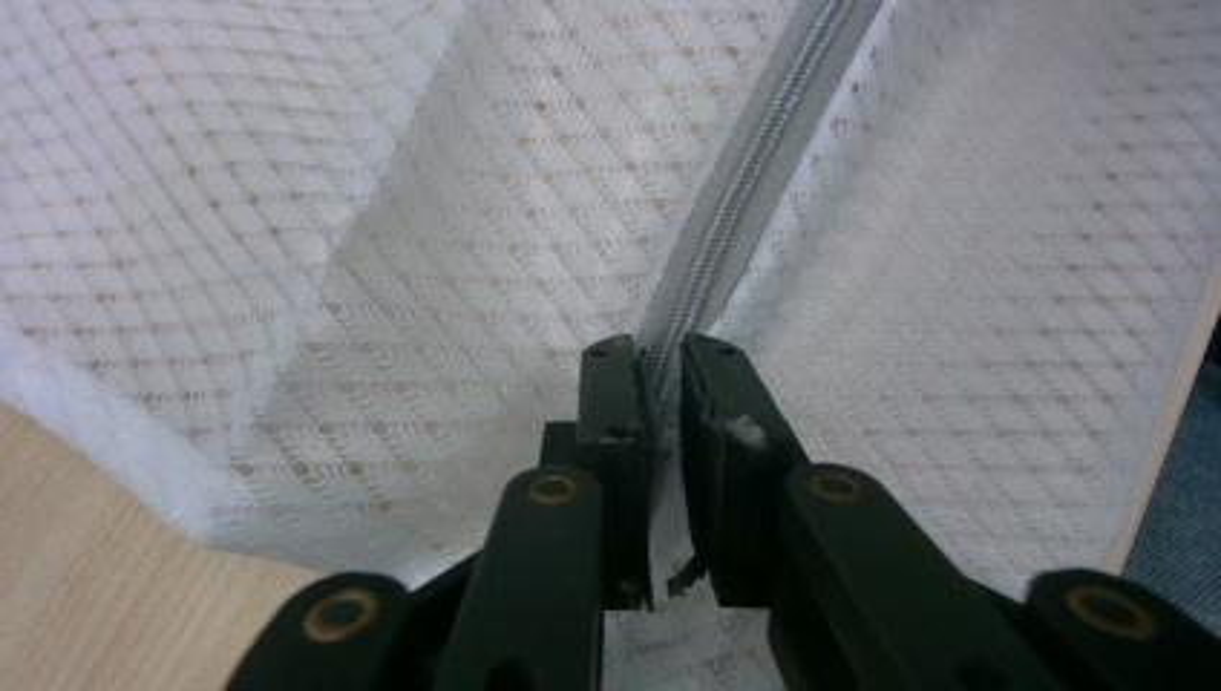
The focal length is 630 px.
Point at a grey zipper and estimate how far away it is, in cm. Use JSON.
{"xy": [816, 50], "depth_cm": 11.0}
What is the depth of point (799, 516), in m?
0.06
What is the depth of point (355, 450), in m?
0.11
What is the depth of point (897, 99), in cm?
12.8
